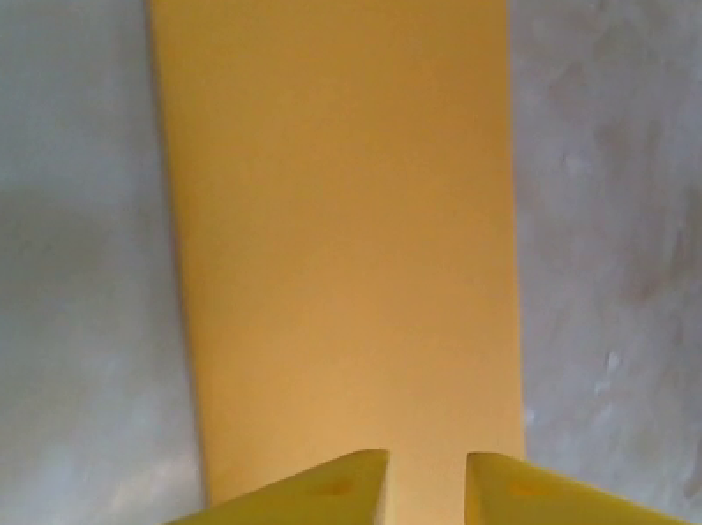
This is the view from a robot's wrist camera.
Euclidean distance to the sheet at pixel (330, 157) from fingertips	8 centimetres.
